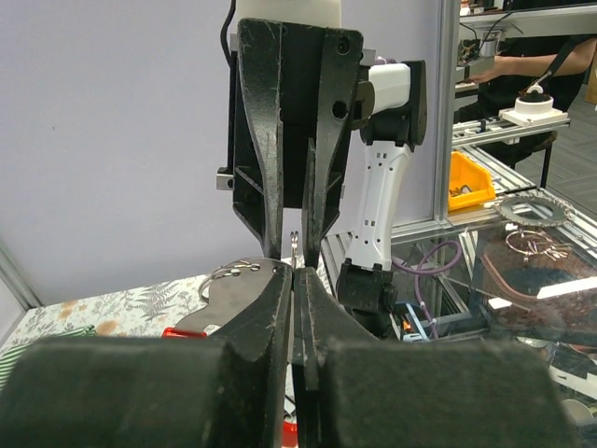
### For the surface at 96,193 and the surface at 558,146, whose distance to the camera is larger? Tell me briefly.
Looks like the surface at 558,146.

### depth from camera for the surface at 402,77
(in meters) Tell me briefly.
About 0.480 m.

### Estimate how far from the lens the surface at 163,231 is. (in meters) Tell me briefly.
Approximately 0.841 m.

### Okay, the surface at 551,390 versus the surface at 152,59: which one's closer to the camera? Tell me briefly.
The surface at 551,390, by the look of it.

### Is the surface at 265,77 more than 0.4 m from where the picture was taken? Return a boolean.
False

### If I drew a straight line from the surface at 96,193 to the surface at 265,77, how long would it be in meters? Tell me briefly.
Around 0.736 m, point to point.

